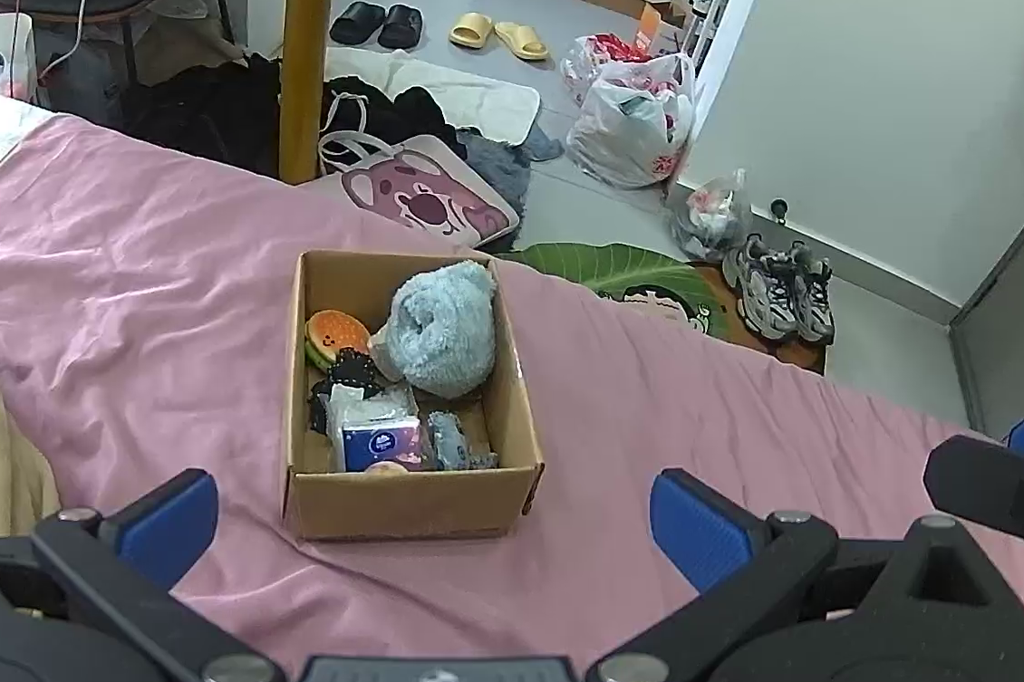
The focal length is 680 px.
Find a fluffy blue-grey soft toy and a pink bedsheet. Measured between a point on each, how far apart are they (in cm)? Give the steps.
Fluffy blue-grey soft toy: pixel (435, 341), depth ≈ 46.3 cm
Pink bedsheet: pixel (123, 276), depth ≈ 56.0 cm
Offset in the image plane ≈ 28.4 cm
Depth offset = 56.0 - 46.3 = 9.7 cm
Total distance = √(offset in the image plane² + depth offset²) = √(28.4² + 9.7²) = 30.0 cm
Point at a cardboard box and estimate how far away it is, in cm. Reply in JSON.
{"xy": [324, 504], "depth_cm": 39.2}
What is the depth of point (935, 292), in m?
1.410
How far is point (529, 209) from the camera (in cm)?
144.0
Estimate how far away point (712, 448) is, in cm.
54.1
